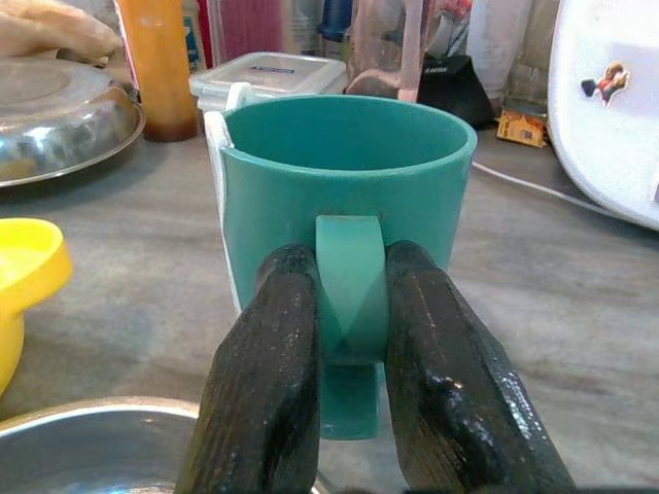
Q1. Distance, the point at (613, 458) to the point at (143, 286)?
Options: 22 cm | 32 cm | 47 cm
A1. 22 cm

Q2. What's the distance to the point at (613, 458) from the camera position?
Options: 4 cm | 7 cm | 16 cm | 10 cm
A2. 16 cm

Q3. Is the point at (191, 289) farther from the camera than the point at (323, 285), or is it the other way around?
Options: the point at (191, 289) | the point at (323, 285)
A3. the point at (191, 289)

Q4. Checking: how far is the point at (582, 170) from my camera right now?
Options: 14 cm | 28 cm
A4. 28 cm

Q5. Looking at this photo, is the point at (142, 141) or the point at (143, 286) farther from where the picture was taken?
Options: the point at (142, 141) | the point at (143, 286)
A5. the point at (142, 141)

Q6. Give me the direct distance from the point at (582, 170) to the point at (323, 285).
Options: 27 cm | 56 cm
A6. 27 cm

